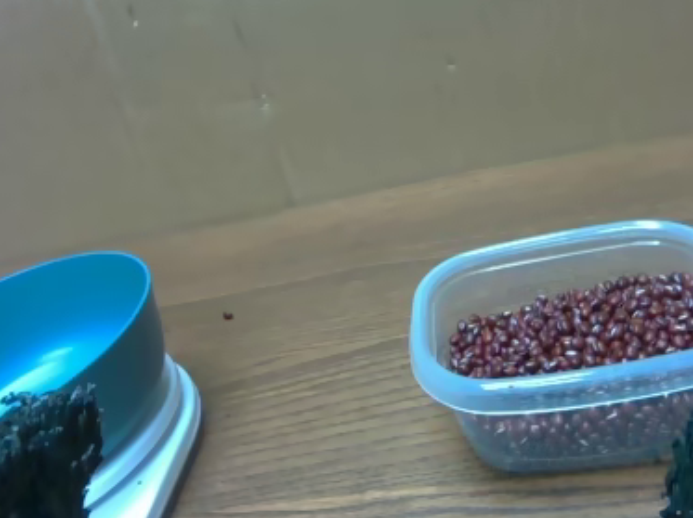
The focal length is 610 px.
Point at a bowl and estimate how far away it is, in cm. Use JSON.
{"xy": [608, 411], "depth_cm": 25.0}
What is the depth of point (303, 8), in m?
0.563
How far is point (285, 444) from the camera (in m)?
0.343
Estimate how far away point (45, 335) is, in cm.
39.1
